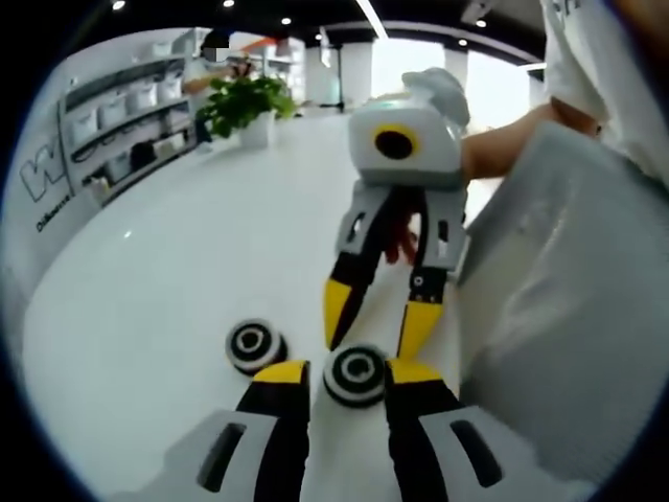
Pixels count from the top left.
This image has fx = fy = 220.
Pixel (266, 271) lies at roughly 22 centimeters from the camera.
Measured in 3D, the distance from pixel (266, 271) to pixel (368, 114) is 17 centimeters.
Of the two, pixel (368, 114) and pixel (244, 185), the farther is pixel (244, 185).
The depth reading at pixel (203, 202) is 36 centimeters.
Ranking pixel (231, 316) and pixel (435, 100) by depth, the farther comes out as pixel (231, 316).
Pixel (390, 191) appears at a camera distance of 16 centimeters.
